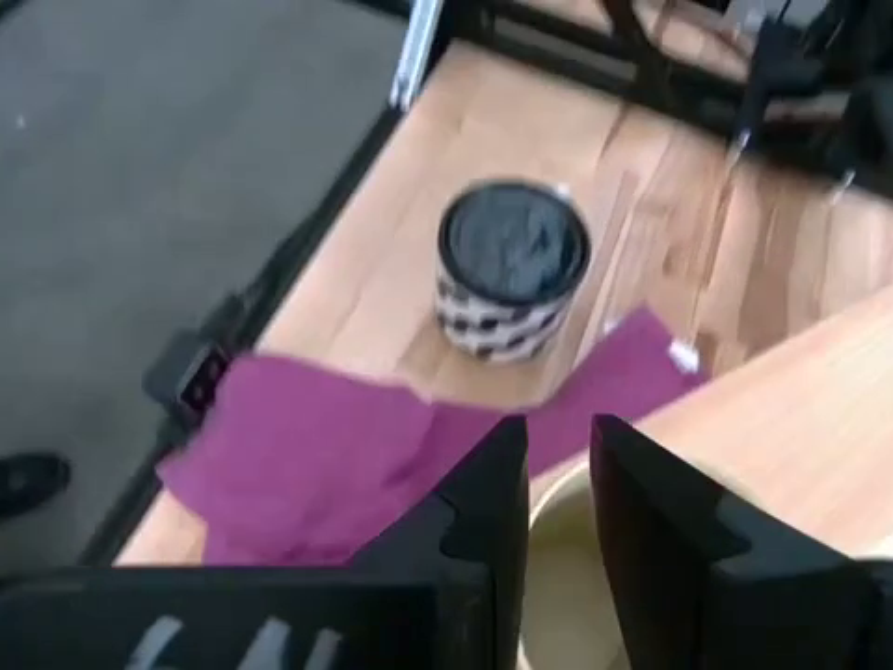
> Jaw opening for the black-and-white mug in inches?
3.7
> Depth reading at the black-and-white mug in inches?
15.5
